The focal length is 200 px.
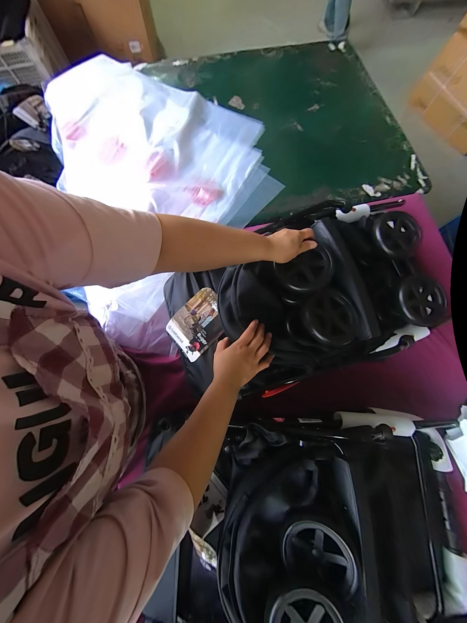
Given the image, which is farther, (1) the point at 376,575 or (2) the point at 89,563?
(1) the point at 376,575

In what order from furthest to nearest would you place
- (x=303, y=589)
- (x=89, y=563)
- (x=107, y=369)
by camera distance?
(x=303, y=589) > (x=107, y=369) > (x=89, y=563)

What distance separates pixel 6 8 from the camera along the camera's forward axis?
96.9 centimetres

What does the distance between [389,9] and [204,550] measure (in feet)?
10.09

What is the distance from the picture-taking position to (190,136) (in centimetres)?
77.5

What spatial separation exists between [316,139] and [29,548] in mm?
1115

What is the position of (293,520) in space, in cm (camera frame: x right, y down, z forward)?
(11.3, 39.4, 38.0)

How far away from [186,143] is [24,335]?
2.909 ft

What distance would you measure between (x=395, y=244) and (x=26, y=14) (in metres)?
2.01

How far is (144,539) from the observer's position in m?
0.22

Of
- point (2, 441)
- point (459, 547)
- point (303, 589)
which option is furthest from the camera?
point (459, 547)

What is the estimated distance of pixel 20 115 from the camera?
2.994 feet

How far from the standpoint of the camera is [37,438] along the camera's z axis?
17.5 centimetres

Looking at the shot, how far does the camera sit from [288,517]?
0.39 meters

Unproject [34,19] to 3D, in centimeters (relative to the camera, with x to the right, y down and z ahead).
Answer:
(-105.3, -154.2, 106.6)

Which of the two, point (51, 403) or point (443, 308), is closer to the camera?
point (51, 403)

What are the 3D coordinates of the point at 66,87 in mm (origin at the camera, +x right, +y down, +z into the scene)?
(-672, -902, 812)

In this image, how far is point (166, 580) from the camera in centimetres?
44.8

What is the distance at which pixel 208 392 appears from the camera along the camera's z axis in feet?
1.27

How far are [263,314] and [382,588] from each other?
538 mm

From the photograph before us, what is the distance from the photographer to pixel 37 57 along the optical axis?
1.13 meters

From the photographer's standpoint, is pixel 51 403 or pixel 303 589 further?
pixel 303 589

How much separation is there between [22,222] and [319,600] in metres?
0.65
